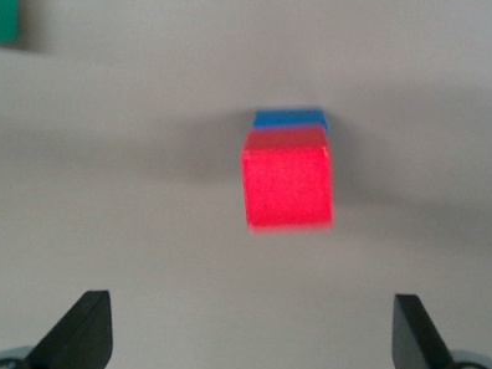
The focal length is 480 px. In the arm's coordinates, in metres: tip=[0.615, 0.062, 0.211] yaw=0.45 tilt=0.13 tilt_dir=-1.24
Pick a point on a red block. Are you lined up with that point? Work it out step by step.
Red block: at (288, 184)
Where the gripper would land: (271, 182)
Offset right in the picture ≈ 0.010 m
Offset up in the picture ≈ -0.002 m
Picture right, in the arm's axes = (cos(yaw), sin(yaw)) = (cos(0.45), sin(0.45)) = (0.900, 0.435)
Picture up, in the arm's axes = (-sin(yaw), cos(yaw)) = (-0.435, 0.900)
Move = offset right · picture right + offset up · picture up = 0.010 · (0.900, 0.435) + (-0.002) · (-0.435, 0.900) = (0.010, 0.003) m
New position = tip + move = (0.615, 0.062) + (0.010, 0.003) = (0.625, 0.065) m
Distance to move = √(0.010² + 0.003²) = 0.010 m
Lined up (within 0.02 m)? 0.010 < 0.02, so yes
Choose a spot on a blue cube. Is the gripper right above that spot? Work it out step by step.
Blue cube: at (291, 118)
Where the gripper would land: (271, 182)
Offset right in the picture ≈ 0.012 m
Offset up in the picture ≈ 0.024 m
Picture right, in the arm's axes = (cos(yaw), sin(yaw)) = (cos(0.45), sin(0.45)) = (0.900, 0.435)
Picture up, in the arm's axes = (-sin(yaw), cos(yaw)) = (-0.435, 0.900)
Move = offset right · picture right + offset up · picture up = 0.012 · (0.900, 0.435) + 0.024 · (-0.435, 0.900) = (0.000, 0.027) m
New position = tip + move = (0.615, 0.062) + (0.000, 0.027) = (0.615, 0.089) m
Distance to move = √(0.000² + 0.027²) = 0.027 m
Lined up (within 0.02 m)? 0.027 ≥ 0.02, so no
